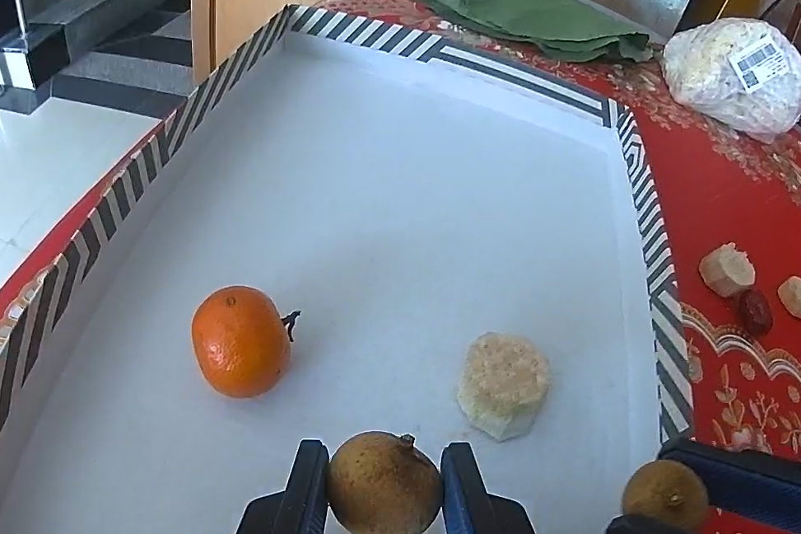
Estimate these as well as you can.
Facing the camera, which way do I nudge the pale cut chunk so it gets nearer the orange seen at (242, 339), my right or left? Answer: right
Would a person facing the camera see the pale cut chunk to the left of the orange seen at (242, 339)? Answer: yes
